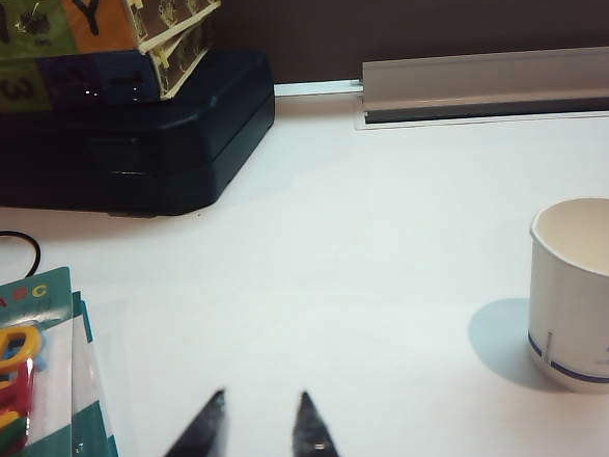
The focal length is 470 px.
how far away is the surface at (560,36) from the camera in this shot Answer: 65.1 centimetres.
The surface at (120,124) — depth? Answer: 41.3 centimetres.
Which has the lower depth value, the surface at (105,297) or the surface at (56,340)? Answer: The surface at (56,340).
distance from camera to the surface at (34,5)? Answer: 38.6 centimetres.
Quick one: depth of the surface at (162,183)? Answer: 42.8 centimetres.
